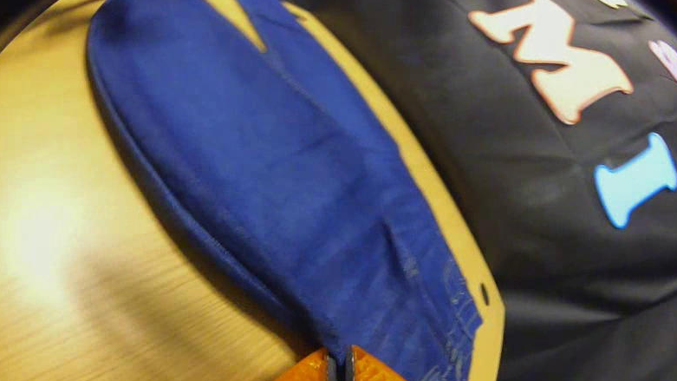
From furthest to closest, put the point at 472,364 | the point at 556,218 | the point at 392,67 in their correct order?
the point at 392,67 → the point at 556,218 → the point at 472,364

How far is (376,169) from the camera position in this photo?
0.35 m

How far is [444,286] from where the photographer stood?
328mm

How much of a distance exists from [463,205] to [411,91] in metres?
0.34

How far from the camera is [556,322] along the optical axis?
20.67 inches

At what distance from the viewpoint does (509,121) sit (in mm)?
523

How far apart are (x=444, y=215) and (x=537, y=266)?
1.111 ft

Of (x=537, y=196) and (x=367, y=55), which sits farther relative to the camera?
(x=367, y=55)

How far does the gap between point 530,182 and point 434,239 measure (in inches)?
13.86

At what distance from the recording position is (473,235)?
2.038 ft

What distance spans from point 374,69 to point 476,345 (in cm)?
73.8

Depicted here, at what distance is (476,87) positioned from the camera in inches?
21.43

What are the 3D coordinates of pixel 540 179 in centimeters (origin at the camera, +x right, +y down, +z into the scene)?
(45.6, -5.0, 50.8)

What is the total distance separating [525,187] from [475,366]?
17.71 inches

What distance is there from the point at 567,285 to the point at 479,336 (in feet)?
1.27

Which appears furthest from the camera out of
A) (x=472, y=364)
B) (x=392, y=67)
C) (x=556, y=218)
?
(x=392, y=67)

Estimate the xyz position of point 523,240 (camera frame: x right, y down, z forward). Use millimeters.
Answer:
(450, 120, 553)

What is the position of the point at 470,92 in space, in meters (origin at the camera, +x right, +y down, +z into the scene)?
(0.299, -0.271, 0.556)

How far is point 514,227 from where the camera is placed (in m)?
0.56

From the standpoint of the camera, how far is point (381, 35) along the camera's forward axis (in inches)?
24.78

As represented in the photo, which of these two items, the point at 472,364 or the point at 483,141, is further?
the point at 483,141

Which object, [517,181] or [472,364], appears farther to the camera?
[517,181]

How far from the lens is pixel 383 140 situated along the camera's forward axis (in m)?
0.42
